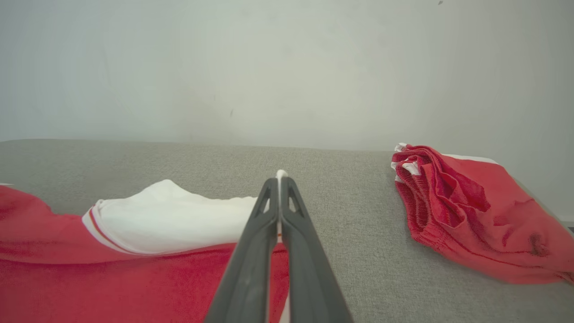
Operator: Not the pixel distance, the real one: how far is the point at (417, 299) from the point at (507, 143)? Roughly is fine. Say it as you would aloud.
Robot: fifty centimetres
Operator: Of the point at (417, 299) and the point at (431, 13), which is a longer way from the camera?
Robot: the point at (431, 13)
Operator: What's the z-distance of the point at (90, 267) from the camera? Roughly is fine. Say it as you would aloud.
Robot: seventeen centimetres
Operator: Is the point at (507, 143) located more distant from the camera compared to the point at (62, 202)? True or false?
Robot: true
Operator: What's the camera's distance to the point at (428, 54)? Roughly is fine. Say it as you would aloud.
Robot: thirty-nine centimetres
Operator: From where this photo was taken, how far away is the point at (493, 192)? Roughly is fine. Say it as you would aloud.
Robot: twenty-three centimetres
